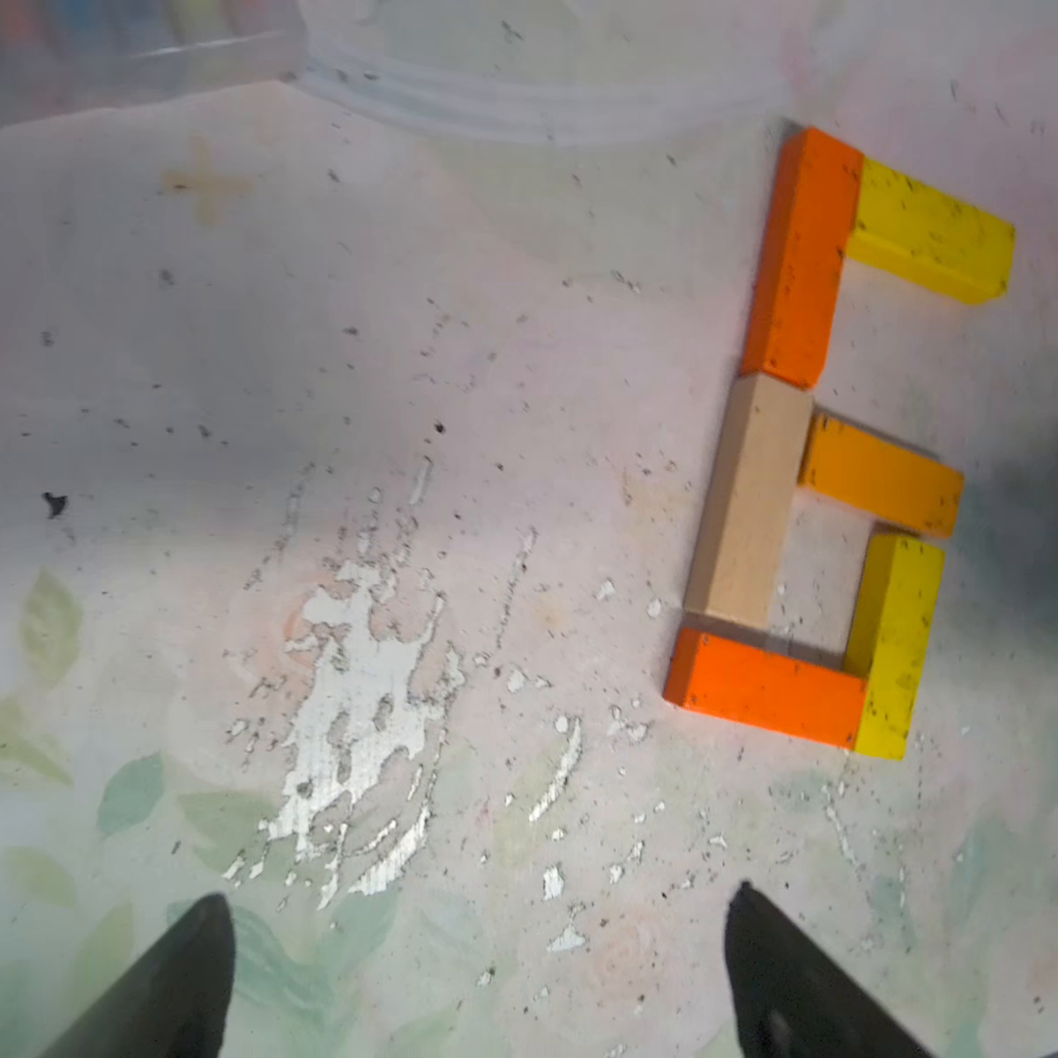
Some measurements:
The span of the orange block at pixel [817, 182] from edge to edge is 3.2 cm.
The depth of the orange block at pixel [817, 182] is 22.8 cm.
